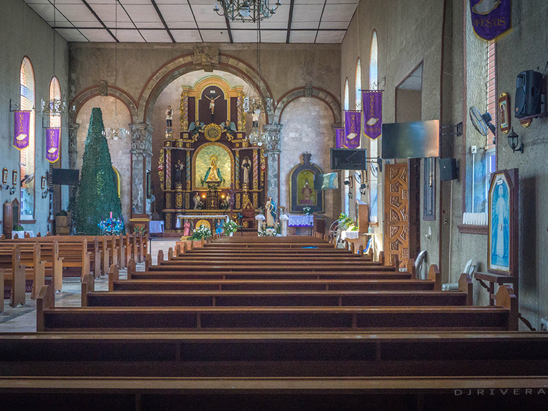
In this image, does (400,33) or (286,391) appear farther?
(400,33)

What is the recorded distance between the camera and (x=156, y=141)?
85.3 ft

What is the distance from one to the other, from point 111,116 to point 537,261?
19.0 m

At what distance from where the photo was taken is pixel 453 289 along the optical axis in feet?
24.0

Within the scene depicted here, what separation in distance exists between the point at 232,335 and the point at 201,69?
20077 millimetres

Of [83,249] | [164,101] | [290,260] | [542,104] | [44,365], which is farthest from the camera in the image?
[164,101]

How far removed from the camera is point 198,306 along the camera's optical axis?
4.07 meters

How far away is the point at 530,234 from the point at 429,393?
4.51 m

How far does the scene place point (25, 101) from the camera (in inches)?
700

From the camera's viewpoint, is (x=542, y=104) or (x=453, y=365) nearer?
(x=453, y=365)

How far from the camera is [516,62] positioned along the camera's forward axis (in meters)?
6.25

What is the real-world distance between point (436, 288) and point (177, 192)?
2105cm

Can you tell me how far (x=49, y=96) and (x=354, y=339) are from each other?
62.5ft

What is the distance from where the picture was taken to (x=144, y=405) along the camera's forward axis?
2.01 metres

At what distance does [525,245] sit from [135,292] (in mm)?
4198

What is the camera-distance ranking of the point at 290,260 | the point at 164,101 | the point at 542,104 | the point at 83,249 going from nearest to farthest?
the point at 542,104 < the point at 290,260 < the point at 83,249 < the point at 164,101

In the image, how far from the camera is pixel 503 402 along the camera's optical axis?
2.09 m

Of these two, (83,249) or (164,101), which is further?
(164,101)

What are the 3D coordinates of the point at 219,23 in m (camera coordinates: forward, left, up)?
(18.92, 1.85, 6.21)

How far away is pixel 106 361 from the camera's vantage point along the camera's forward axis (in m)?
2.71

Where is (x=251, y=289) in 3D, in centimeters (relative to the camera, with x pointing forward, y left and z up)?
(488, 20, -74)

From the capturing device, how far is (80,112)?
847 inches

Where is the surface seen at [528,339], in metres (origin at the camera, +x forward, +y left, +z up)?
(2.69, -1.22, -0.64)
